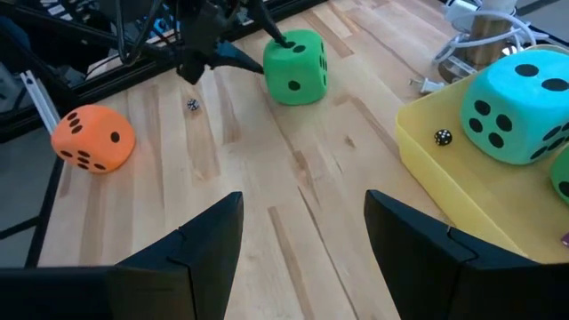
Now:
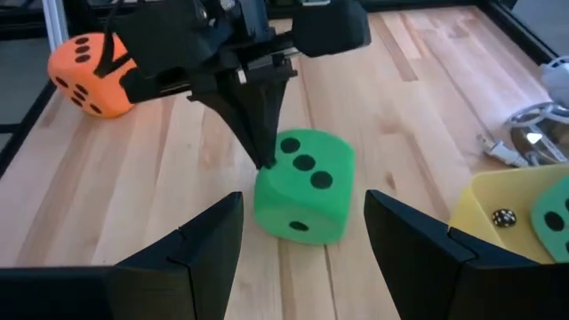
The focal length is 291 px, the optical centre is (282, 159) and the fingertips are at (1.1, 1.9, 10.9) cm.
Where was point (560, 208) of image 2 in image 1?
[474, 112]
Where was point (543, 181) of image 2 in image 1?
[459, 94]
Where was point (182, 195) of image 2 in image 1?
[187, 209]
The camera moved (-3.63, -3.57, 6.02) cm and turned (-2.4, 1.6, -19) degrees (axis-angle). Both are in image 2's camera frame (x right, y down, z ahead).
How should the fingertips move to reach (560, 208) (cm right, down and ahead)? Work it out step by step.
Same point in image 1: (474, 112)
Lens distortion: small
Without the rotation = (474, 112) rotated by (2.4, -1.6, 19) degrees = (470, 164)
Shift in x = 470 − 560 = -90 px
Pixels from centre = 470 − 282 = 188 px
Depth = (focal length × move right − pixels from centre × move ahead) ÷ shift = (291 × (-3.63) − 188 × 6.02) ÷ (-90) = (-1056.33 − 1131.76) ÷ (-90) = -2188.09 ÷ (-90) = 24.3 cm
Right of the camera ≈ 23.5 cm
Down from the camera ≈ 4.1 cm
From the fingertips = (right, down, depth) − fingertips = (23.5, 4.1, 24.3) − (1.1, 1.9, 10.9) = (22.4, 2.2, 13.4) cm
Would closing now pinch that exact spot? no
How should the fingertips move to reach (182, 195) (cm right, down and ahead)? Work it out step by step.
Same point in image 1: (187, 209)
Lens distortion: small
Without the rotation = (187, 209) rotated by (2.4, -1.6, 19) degrees = (169, 162)
Shift in y = 162 − 195 = -33 px
Pixels from centre = 162 − 159 = 3 px
Depth = (focal length × move down − pixels from centre × move ahead) ÷ shift = (291 × (-3.57) − 3 × 6.02) ÷ (-33) = (-1038.87 − 18.06) ÷ (-33) = -1056.93 ÷ (-33) = 32.0 cm
Right of the camera = (x − centre x) × depth ÷ focal length = (182 − 282) × 32.0 ÷ 291 = -11.0 cm
Down from the camera = (y − centre y) × depth ÷ focal length = (195 − 159) × 32.0 ÷ 291 = 4.0 cm
From the fingertips = (right, down, depth) − fingertips = (-11.0, 4.0, 32.0) − (1.1, 1.9, 10.9) = (-12.1, 2.1, 21.1) cm
Would closing now pinch that exact spot? no
